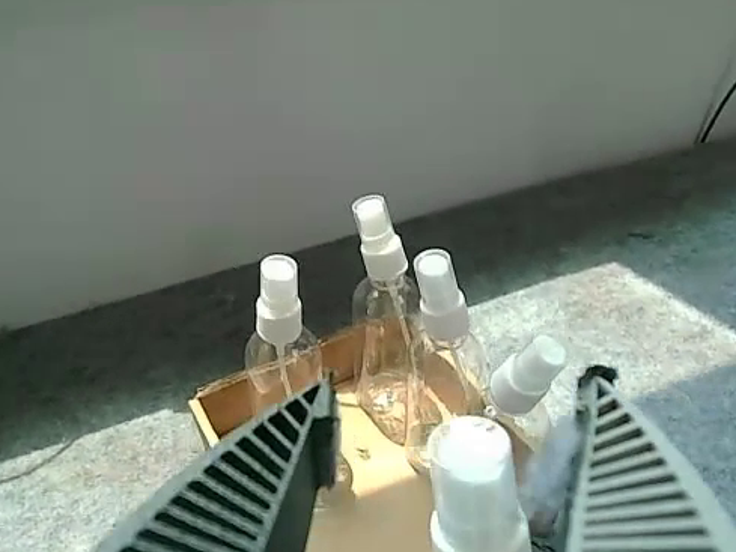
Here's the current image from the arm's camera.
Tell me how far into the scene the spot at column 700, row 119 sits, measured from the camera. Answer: 67.8 cm.
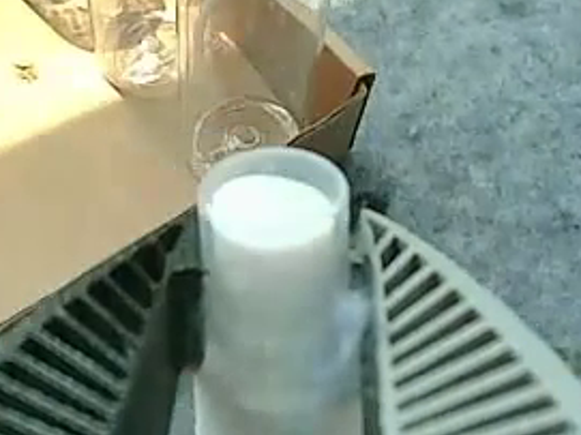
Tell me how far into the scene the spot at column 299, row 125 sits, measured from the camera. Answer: 30.2 cm.
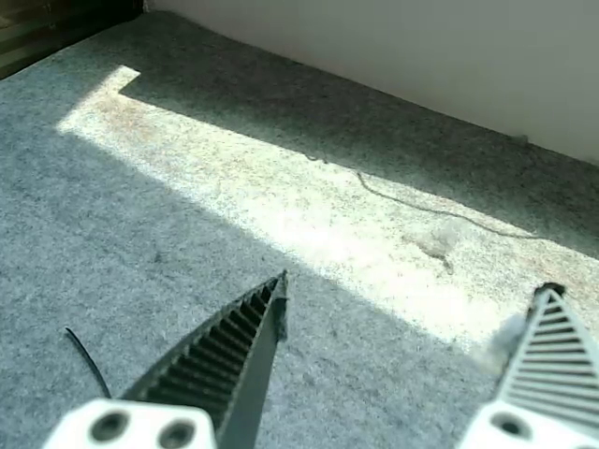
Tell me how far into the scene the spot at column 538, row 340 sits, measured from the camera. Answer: 9.5 cm.
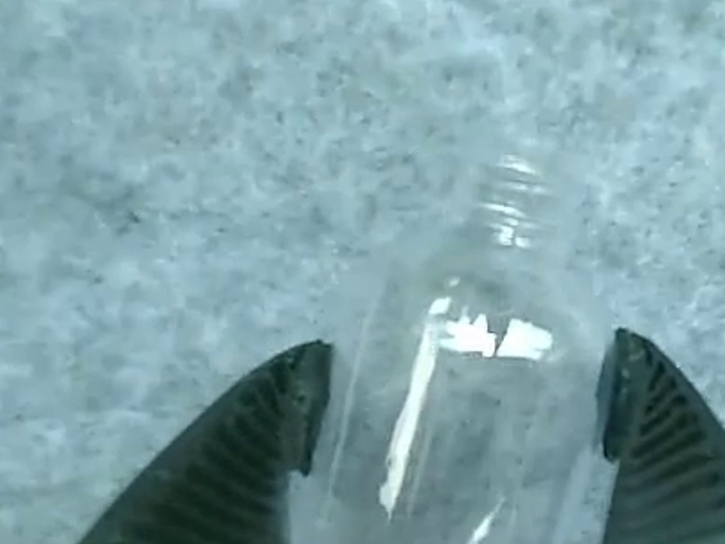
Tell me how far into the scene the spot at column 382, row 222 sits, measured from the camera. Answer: 13.2 cm.
